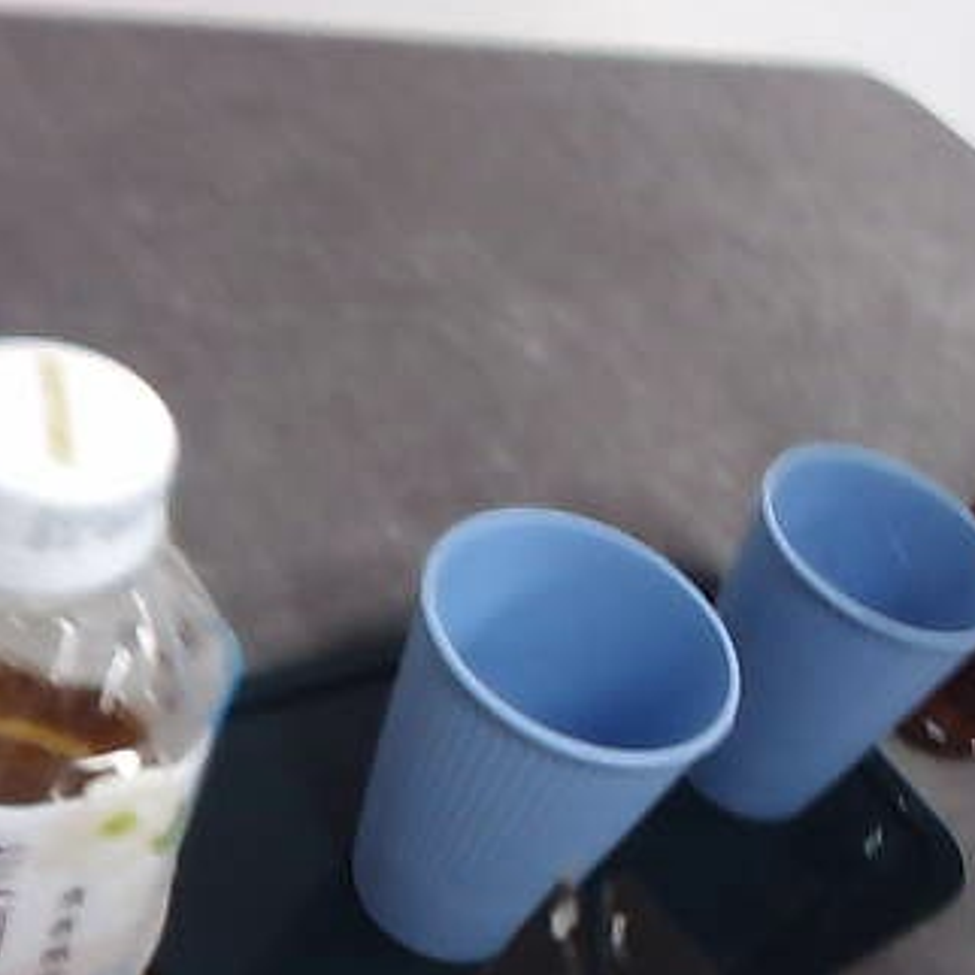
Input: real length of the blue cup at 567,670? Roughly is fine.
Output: around 12 centimetres
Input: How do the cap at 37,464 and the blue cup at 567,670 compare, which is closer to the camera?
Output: the cap
